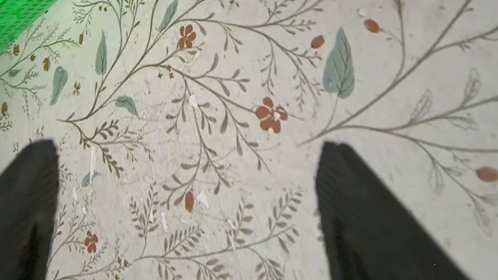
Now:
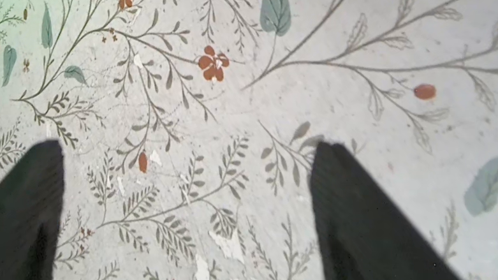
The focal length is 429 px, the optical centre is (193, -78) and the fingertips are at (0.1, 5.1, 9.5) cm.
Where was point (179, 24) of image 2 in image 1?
[239, 72]
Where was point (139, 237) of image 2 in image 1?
[179, 276]
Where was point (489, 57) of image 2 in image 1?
out of view
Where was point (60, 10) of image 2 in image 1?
[118, 40]
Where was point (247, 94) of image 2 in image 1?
[303, 150]
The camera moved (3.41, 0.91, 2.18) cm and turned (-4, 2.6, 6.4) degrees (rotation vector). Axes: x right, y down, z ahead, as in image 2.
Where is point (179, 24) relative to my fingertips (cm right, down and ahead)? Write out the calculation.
Match in image 1: (239, 72)
Lens distortion: small
With the camera's turn undone = (239, 72) rotated by (4, -2.6, -6.4) degrees = (233, 34)
Parallax in x = 233 - 179 = 54 px
Pixels from centre = 233 - 193 = 40 px
Depth = (focal length * move right - pixels from centre * move ahead) / parallax = (429 * 3.41 - 40 * 2.18) / 54 = (1462.89 - 87.2) / 54 = 1375.69 / 54 = 25.5 cm
Right of the camera ~ -0.8 cm
Down from the camera ~ 5.6 cm
From the fingertips = (right, down, depth) - fingertips = (-0.8, 5.6, 25.5) - (0.1, 5.1, 9.5) = (-0.9, 0.5, 16.0) cm
If I closed now, would that point be between the fingertips? no
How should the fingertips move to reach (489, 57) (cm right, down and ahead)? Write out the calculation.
Match in image 1: out of view, so can't triangulate
Estimated depth ~ 16.4 cm
Right of the camera ~ 11.4 cm
Down from the camera ~ 4.8 cm
From the fingertips = (right, down, depth) - fingertips = (11.4, 4.8, 16.4) - (0.1, 5.1, 9.5) = (11.3, -0.3, 6.9) cm
If I closed now, would that point be between the fingertips? no
